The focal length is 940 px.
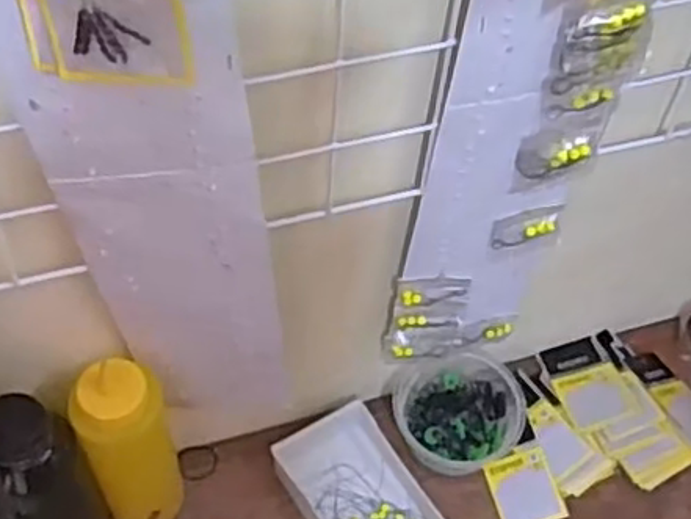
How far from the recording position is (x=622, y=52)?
473 mm

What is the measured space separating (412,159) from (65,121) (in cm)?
21.2

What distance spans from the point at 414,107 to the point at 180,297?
17.0 centimetres

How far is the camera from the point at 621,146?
0.582 metres

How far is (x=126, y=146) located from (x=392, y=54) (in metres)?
0.137

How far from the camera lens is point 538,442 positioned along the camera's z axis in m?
0.758

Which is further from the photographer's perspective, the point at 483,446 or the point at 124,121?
the point at 483,446

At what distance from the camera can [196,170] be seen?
0.447 m

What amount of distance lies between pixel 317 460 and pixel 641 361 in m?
0.299

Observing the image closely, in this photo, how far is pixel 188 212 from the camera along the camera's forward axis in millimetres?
472

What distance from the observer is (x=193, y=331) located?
573mm

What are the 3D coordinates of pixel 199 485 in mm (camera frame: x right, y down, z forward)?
(-116, 179, 742)

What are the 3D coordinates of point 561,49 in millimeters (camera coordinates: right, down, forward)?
(107, -104, 463)

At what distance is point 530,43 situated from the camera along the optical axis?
45.9 centimetres

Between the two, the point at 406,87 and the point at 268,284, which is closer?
the point at 406,87

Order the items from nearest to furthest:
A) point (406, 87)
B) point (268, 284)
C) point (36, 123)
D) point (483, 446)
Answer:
point (36, 123) < point (406, 87) < point (268, 284) < point (483, 446)

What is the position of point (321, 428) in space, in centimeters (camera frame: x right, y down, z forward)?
(-1.9, 13.6, 75.0)

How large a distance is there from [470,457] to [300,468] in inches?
5.25

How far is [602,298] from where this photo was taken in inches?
31.46

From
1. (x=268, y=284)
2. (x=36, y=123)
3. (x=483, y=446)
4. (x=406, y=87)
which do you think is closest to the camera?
(x=36, y=123)

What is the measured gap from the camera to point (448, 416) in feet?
2.427

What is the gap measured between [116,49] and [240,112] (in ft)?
0.337

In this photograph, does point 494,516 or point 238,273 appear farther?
point 494,516
